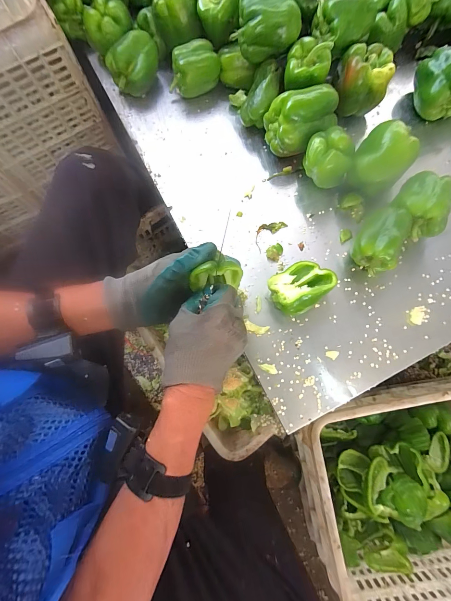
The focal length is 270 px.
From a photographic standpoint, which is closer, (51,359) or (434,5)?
(51,359)

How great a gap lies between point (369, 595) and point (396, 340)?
49.3 centimetres

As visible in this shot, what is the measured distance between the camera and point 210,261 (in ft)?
1.142

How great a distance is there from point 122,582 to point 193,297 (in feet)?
0.964

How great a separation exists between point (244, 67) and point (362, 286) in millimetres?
482

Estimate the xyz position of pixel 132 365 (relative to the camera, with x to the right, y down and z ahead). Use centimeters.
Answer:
(-27.6, 19.3, 80.9)

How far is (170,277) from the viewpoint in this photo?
0.347 meters

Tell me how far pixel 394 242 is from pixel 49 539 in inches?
20.96

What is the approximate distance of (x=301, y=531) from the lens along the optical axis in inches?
26.84

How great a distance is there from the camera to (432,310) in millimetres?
439

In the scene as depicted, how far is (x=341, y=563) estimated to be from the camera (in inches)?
17.28

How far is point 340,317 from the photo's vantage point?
44.4 centimetres

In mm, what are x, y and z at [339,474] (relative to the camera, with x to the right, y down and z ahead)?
(253, 386, 603)

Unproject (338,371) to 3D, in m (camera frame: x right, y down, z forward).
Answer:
(0.175, 0.109, 0.420)

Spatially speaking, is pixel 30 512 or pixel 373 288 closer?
pixel 30 512

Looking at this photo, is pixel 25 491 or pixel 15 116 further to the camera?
pixel 15 116

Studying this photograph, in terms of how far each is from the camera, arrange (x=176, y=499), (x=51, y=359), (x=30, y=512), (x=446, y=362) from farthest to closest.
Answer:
1. (x=446, y=362)
2. (x=51, y=359)
3. (x=176, y=499)
4. (x=30, y=512)

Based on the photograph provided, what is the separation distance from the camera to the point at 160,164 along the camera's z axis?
1.756ft

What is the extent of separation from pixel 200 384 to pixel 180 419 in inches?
1.63

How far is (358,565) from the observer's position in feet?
1.885

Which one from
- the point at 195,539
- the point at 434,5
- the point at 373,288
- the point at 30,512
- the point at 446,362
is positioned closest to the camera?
the point at 30,512

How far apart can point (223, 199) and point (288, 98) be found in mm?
192

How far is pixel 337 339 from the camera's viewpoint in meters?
0.434
